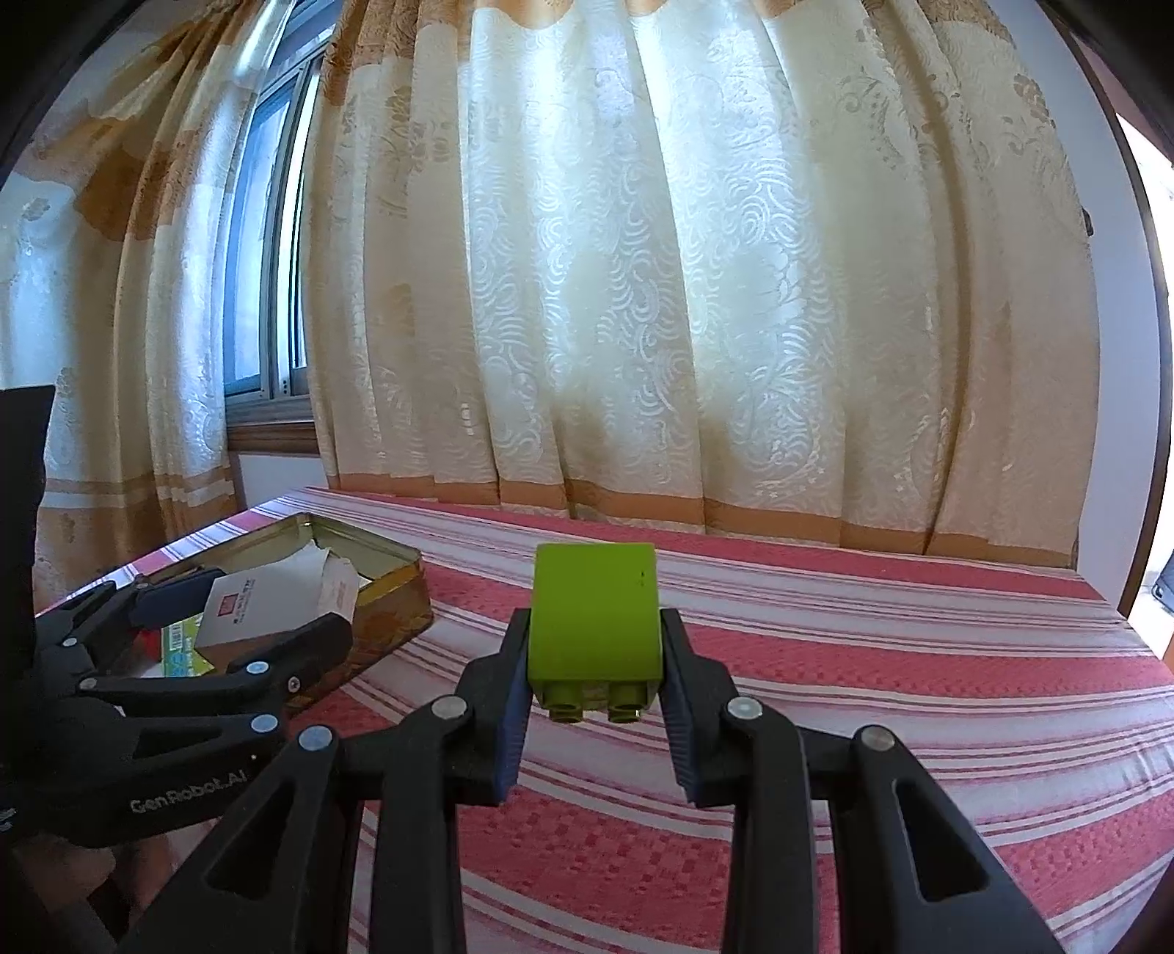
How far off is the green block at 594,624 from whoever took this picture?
That's 10.4 centimetres.
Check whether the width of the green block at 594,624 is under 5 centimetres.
yes
